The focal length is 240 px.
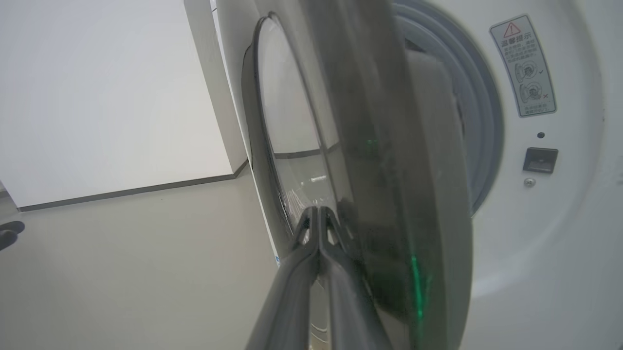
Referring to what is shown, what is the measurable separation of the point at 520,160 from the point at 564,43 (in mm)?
94

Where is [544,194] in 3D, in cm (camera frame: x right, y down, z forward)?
(21.4, 0.1, 20.7)

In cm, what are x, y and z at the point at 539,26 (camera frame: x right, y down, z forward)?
(17.6, -12.8, 16.9)

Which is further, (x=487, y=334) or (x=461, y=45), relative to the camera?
(x=487, y=334)

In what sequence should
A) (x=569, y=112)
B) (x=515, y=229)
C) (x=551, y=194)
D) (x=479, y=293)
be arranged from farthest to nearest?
(x=479, y=293) → (x=515, y=229) → (x=551, y=194) → (x=569, y=112)

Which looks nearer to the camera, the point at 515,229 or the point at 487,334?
the point at 515,229

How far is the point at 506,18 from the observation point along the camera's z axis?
0.181m

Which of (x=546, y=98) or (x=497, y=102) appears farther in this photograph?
(x=497, y=102)

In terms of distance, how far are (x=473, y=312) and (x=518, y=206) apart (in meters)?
0.147

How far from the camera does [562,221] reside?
0.200m

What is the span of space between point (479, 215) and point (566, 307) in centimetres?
11.3

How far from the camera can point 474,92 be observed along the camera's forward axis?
8.53 inches

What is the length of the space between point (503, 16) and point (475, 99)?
6.6 centimetres

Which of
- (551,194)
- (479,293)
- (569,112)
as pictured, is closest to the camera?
(569,112)

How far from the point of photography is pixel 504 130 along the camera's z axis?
0.213 meters

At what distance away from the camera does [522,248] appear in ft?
0.771

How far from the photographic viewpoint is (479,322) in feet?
0.941

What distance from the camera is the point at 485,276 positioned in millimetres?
273

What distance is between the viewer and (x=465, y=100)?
224mm

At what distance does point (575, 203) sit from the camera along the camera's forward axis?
18.9 cm

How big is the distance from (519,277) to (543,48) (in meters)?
0.212

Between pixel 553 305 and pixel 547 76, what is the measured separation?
0.214m

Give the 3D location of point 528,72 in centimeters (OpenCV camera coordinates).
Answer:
(18.0, -9.9, 18.6)
